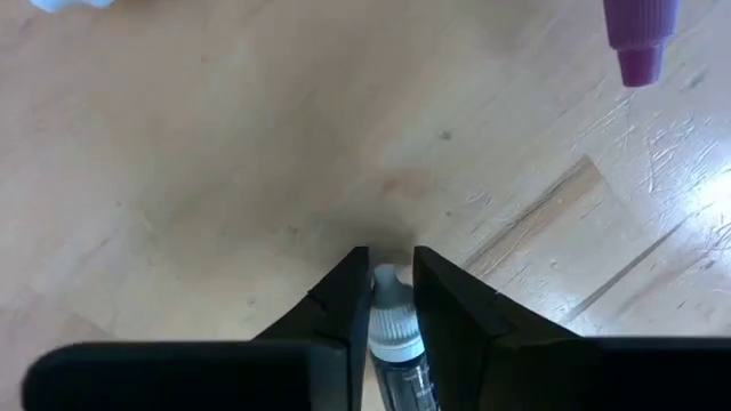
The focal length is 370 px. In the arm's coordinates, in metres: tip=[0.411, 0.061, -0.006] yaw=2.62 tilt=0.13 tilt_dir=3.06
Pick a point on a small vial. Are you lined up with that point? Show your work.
Small vial: pixel (394, 336)
Spot straight below the gripper: (399, 267)
Error right in the picture ≈ -0.004 m
Error up in the picture ≈ -0.014 m
Picture right, in the arm's axes = (cos(yaw), sin(yaw)) = (cos(2.62), sin(2.62)) = (-0.867, 0.498)
Picture up, in the arm's axes = (-sin(yaw), cos(yaw)) = (-0.498, -0.867)
Move = error right × picture right + error up × picture up = -0.004 × (-0.867, 0.498) + (-0.014) × (-0.498, -0.867) = (0.010, 0.010) m
Goal = tip + move = (0.411, 0.061) + (0.010, 0.010) = (0.421, 0.071) m
Distance to move = √(0.010² + 0.010²) = 0.014 m
Lined up (within 0.02 m)? 0.014 < 0.02, so yes
